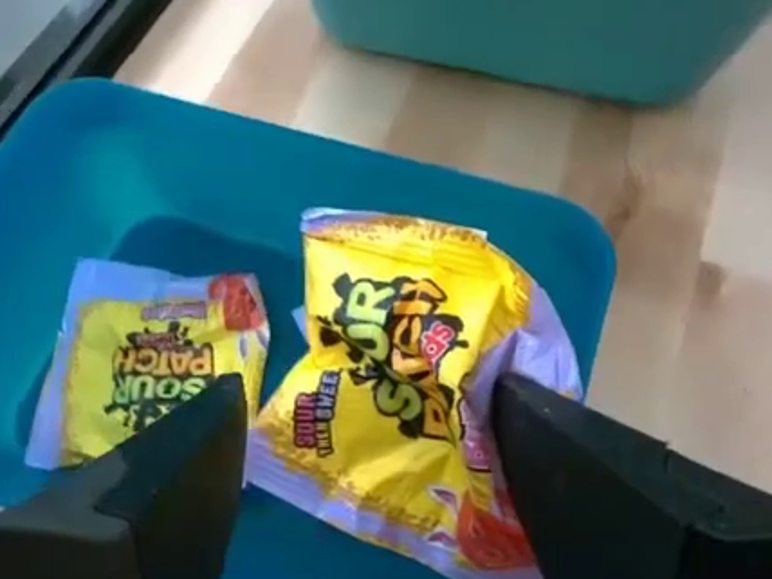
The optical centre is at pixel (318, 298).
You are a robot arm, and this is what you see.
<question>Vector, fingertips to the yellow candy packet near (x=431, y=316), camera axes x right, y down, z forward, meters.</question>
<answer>(0.011, -0.016, 0.001)</answer>
